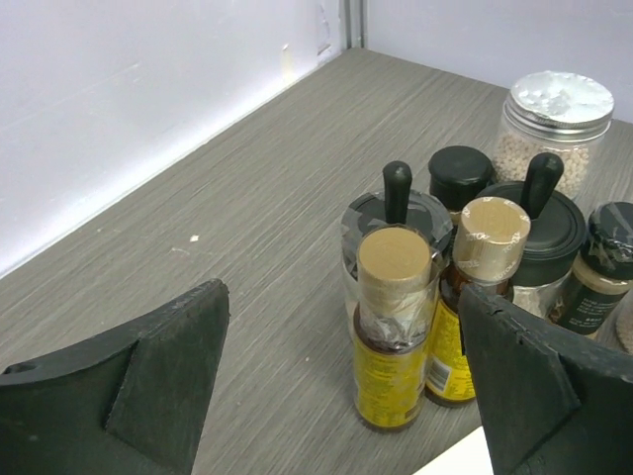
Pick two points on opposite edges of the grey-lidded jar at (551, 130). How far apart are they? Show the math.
Actual size ≈ 5.5 cm
Opposite edges: (501, 119), (599, 141)
Size in pixels = √((599 - 501)² + (141 - 119)²) = 100 px
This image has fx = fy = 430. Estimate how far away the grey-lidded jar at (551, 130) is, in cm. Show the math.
Distance from the camera = focal length · actual size / size in pixels = 430 · 5.5 / 100 = 23.6 cm
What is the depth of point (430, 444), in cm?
26.1
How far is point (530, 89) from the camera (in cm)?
24.8
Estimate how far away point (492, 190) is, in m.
0.250
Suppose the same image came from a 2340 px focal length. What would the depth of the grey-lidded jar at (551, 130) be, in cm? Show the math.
Distance from the camera = focal length · actual size / size in pixels = 2340 · 5.5 / 100 = 128.7 cm
